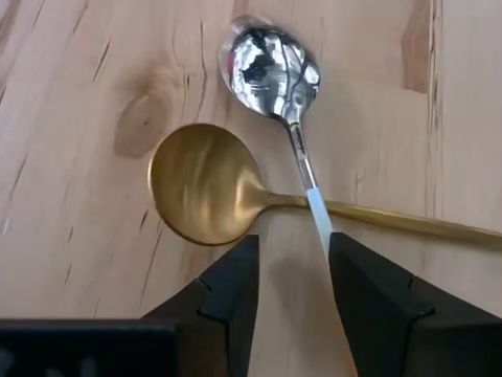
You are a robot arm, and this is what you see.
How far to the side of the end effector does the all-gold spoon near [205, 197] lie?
Left by 27 millimeters.
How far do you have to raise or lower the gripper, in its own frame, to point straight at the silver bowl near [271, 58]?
Up by 58 millimeters.
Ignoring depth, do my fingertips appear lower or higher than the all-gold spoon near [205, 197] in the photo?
Lower.
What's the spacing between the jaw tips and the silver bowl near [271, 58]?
Approx. 61 millimeters.
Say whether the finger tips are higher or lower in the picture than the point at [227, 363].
Higher.
